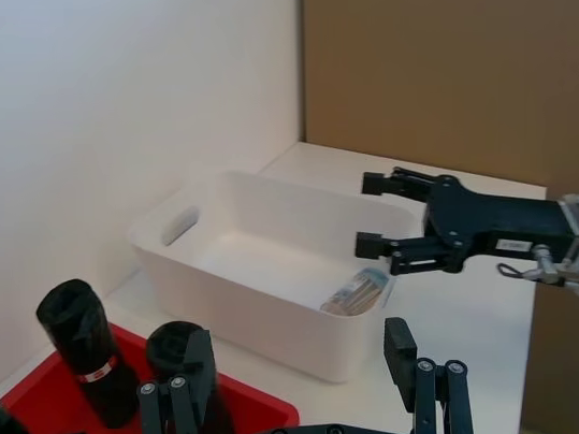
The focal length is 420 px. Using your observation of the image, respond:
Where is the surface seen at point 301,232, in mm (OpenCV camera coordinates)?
(16, 22, 601)

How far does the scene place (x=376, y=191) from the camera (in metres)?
0.367

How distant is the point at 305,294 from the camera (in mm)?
557

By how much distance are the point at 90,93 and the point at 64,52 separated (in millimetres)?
52

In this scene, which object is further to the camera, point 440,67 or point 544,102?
point 440,67

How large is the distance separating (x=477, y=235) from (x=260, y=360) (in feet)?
0.930

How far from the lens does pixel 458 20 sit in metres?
0.678

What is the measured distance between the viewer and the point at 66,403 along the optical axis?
0.420m

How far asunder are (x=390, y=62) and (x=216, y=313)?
1.821ft

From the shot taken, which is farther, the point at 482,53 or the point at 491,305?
the point at 482,53

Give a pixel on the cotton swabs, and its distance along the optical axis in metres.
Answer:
(361, 290), 0.460 metres

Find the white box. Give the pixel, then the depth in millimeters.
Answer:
[258, 313], 425 millimeters

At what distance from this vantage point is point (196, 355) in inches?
6.72

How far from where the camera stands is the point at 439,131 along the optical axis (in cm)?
78.1

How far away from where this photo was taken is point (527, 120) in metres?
0.700

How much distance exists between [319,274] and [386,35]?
45.3 centimetres

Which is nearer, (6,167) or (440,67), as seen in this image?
(6,167)

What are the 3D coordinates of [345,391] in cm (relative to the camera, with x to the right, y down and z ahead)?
(5.7, 17.8, 43.9)

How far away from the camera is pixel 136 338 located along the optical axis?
0.419 metres
